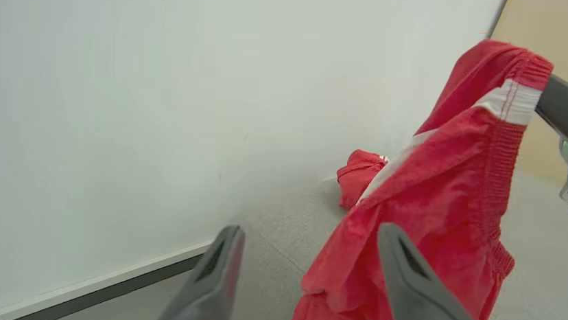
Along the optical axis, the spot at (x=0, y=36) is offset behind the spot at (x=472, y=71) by 9.5 inches.
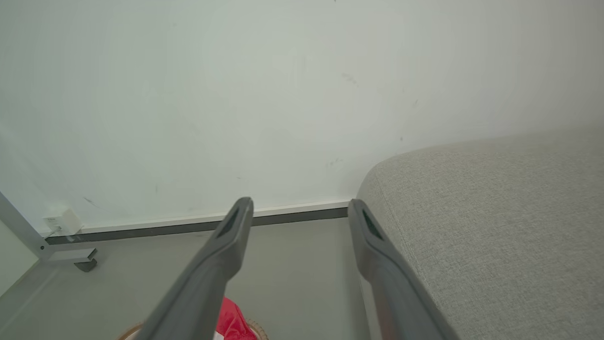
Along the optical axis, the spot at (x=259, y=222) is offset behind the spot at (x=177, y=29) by 10.7 inches.
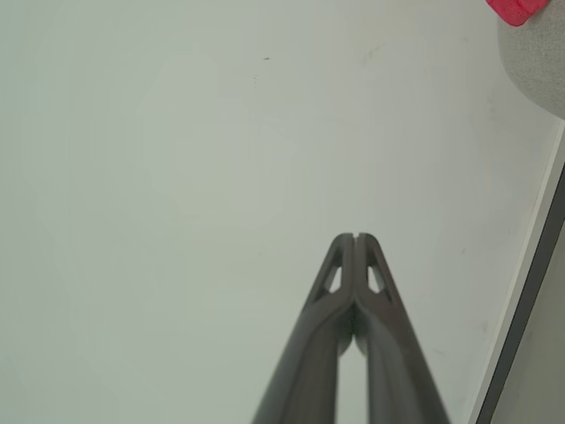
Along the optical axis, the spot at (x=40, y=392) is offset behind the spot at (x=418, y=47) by 15.3 inches.
